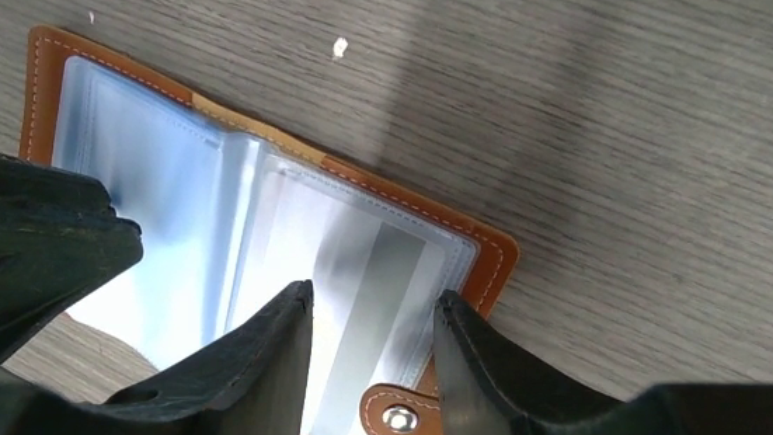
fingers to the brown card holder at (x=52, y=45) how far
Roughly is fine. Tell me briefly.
The fingertips are 5 inches from the brown card holder.
